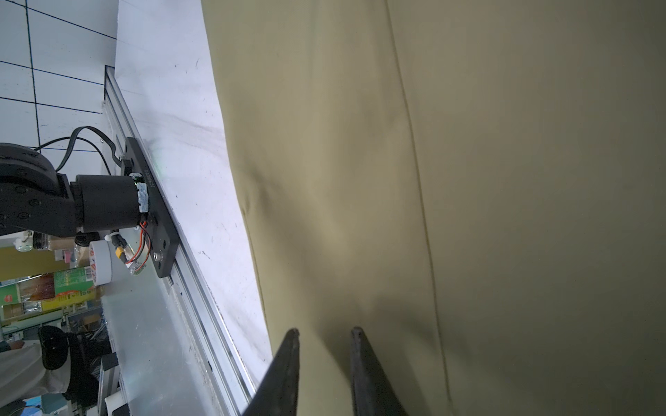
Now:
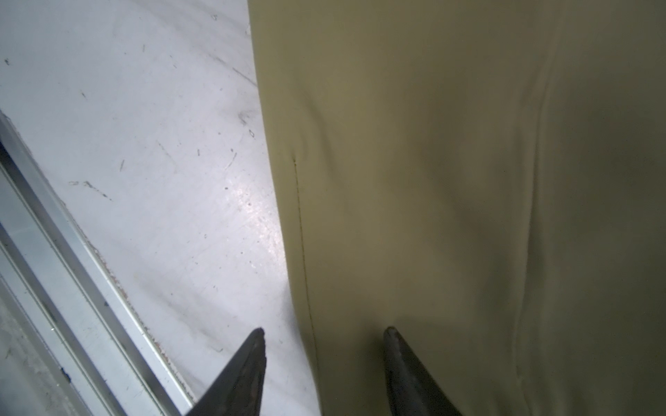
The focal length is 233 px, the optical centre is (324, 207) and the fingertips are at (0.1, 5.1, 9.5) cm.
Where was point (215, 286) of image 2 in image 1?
[255, 312]
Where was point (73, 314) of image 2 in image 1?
[208, 328]
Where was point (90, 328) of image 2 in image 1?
[214, 338]
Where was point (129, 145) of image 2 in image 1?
[212, 227]
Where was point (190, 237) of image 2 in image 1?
[240, 280]
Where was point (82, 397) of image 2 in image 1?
[216, 381]
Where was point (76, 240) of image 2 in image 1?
[204, 284]
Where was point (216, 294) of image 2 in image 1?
[256, 318]
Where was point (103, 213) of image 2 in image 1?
[209, 267]
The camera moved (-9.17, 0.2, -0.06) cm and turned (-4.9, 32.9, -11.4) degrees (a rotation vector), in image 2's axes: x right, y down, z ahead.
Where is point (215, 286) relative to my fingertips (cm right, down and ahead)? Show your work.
Same point in image 1: (255, 312)
Lens distortion: small
With the camera's turn undone = (255, 312) rotated by (4.9, -32.9, 11.4) degrees = (29, 294)
Disparity in x = 29 - 215 = -186 px
Pixels from centre = 29 - 324 = -295 px
Depth = (focal length * move right - pixels from centre * move ahead) / disparity = (233 * (-9.17) - (-295) * (-0.06)) / (-186) = (-2136.61 - 17.7) / (-186) = -2154.31 / (-186) = 11.6 cm
Right of the camera ~ -5.4 cm
Down from the camera ~ 3.6 cm
Offset = (right, down, depth) - fingertips = (-5.4, 3.6, 11.6) - (0.1, 5.1, 9.5) = (-5.5, -1.5, 2.1) cm
If I closed now, would that point be between the fingertips? no
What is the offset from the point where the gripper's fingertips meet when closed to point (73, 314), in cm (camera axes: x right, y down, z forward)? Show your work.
Same point in image 1: (208, 328)
Lens distortion: small
With the camera's turn undone = (208, 328) rotated by (4.9, -32.9, 11.4) degrees = (-99, 324)
Disparity in x = -99 - 73 = -172 px
Pixels from centre = -99 - 324 = -423 px
Depth = (focal length * move right - pixels from centre * move ahead) / disparity = (233 * (-9.17) - (-423) * (-0.06)) / (-172) = (-2136.61 - 25.38) / (-172) = -2161.99 / (-172) = 12.6 cm
Right of the camera ~ -13.6 cm
Down from the camera ~ 5.4 cm
Offset = (right, down, depth) - fingertips = (-13.6, 5.4, 12.6) - (0.1, 5.1, 9.5) = (-13.7, 0.3, 3.1) cm
If I closed now, would that point be between the fingertips? no
